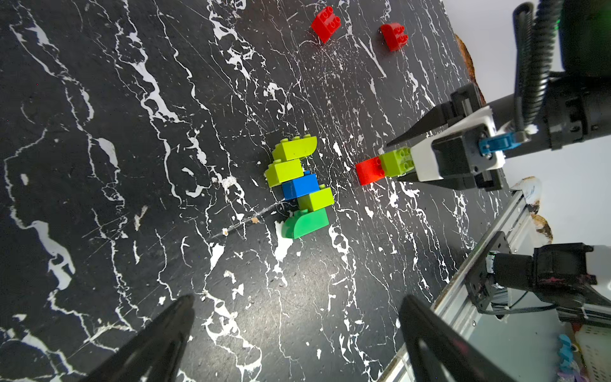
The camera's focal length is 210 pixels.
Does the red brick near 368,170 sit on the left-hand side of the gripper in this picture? no
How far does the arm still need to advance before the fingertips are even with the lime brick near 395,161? ~19.7 cm
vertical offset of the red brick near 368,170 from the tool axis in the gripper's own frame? 2.9 cm down
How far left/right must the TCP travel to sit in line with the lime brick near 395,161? 12.6 cm to the right
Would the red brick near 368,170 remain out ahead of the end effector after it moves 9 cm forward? yes
